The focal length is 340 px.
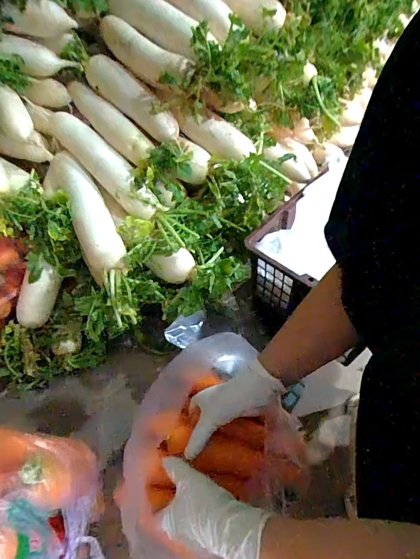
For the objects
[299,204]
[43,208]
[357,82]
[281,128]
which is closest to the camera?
[43,208]

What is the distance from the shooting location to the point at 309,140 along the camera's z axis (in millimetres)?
921

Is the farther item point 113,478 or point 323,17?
point 323,17

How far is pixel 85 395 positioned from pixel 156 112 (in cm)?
55.2

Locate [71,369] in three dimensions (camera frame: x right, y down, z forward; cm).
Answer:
(-27.9, 18.0, 67.2)

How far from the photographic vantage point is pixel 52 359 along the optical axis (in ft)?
2.191

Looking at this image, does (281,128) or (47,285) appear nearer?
(47,285)

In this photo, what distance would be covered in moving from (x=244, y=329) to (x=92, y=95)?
1.799ft

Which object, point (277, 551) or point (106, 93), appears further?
point (106, 93)

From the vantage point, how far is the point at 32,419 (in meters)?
0.659

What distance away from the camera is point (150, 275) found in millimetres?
613

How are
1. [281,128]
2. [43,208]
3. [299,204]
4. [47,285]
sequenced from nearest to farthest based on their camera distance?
[43,208]
[47,285]
[299,204]
[281,128]

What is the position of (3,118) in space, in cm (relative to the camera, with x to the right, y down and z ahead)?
(-36.2, -28.3, 58.7)

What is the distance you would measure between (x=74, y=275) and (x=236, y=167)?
1.244 feet

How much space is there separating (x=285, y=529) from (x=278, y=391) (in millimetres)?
159

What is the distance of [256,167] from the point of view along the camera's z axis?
60.3 cm

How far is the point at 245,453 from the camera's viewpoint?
1.568ft

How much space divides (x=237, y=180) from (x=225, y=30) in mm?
327

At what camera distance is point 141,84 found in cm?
60.0

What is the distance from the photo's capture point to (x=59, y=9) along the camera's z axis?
1.884ft

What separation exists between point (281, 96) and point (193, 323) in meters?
0.544

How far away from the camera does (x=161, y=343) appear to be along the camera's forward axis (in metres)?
0.724

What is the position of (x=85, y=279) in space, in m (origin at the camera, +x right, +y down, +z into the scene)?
(-0.255, 0.000, 0.689)
